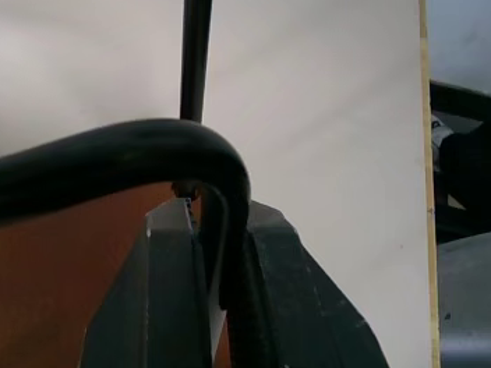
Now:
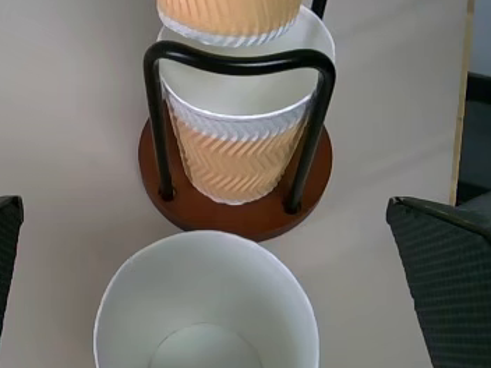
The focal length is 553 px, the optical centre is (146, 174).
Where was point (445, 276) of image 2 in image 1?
on the gripper
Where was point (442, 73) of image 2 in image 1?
[396, 137]
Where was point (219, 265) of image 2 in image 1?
out of view
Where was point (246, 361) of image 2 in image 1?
out of view
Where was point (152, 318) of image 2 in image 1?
out of view
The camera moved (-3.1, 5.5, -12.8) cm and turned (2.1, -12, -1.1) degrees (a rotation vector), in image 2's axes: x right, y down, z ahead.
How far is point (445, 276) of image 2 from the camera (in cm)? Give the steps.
Same point in image 1: it moves with the camera, so can't triangulate
Estimated depth ≈ 8.6 cm
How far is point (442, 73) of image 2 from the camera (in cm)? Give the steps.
Same point in image 1: (396, 137)
Lens distortion: small
Corrected for the turn = (396, 137) rotated by (-2.1, 12, 1.1) degrees = (553, 161)
Disparity in x = 553 − 442 = 111 px
Pixels from centre = 553 − 146 = 407 px
Depth = (focal length × move right − pixels from centre × move ahead) / disparity = (553 × (-3.1) − 407 × (-12.8)) / 111 = (-1714.3 − (-5209.6)) / 111 = 3495.3 / 111 = 31.5 cm
